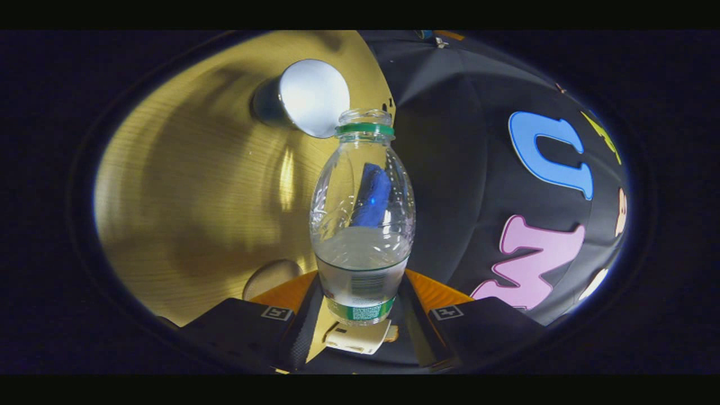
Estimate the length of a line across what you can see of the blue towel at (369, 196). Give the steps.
Physical size ≈ 1.5 cm
Endpoints: (358, 194), (387, 201)
Apparent size = √((387 - 358)² + (201 - 194)²) = 30 px
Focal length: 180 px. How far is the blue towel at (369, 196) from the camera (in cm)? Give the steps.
Distance from the camera = focal length · physical size / apparent size = 180 · 1.5 / 30 = 9.0 cm
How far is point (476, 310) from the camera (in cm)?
6.4
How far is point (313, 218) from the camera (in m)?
0.10
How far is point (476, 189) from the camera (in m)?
0.38
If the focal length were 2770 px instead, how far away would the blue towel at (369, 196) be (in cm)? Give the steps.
Distance from the camera = focal length · physical size / apparent size = 2770 · 1.5 / 30 = 138.5 cm
